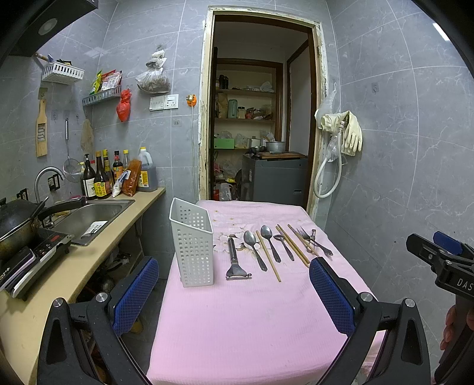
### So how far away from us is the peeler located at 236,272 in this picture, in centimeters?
41.5

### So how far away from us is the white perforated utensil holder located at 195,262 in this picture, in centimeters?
34.2

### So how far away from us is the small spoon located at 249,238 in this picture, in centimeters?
54.4

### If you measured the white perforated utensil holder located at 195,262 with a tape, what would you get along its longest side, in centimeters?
19.1

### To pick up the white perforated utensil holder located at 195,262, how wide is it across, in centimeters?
7.2

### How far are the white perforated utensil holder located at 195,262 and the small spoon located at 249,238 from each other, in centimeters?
23.6

